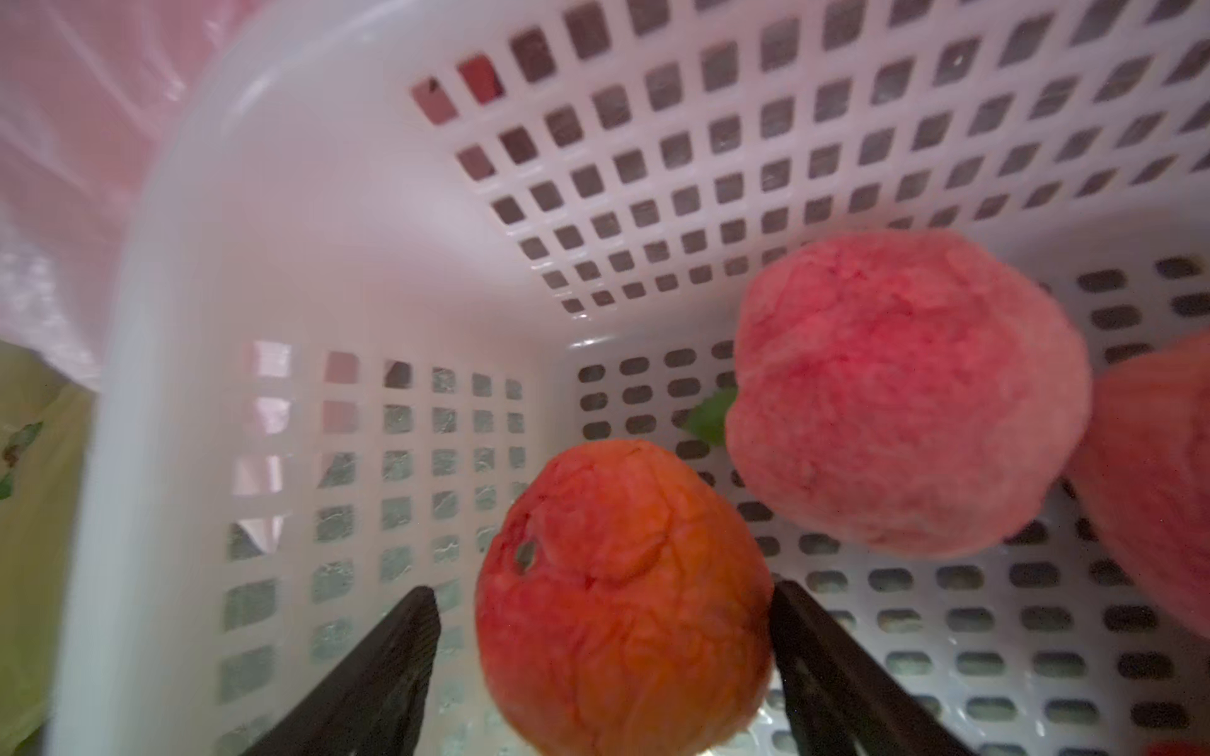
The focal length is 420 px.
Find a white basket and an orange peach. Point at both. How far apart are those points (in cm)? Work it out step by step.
White basket: at (130, 392), depth ≈ 7.6 cm
Orange peach: at (622, 596), depth ≈ 8.1 cm
Difference across the image ≈ 9.6 cm
Depth difference = 8.1 - 7.6 = 0.5 cm
Straight-line distance = √(difference across the image² + depth difference²) = √(9.6² + 0.5²) = 9.6 cm
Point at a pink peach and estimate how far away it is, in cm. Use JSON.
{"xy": [902, 392], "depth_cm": 7.2}
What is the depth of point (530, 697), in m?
0.08
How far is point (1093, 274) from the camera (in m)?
0.11
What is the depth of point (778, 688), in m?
0.12
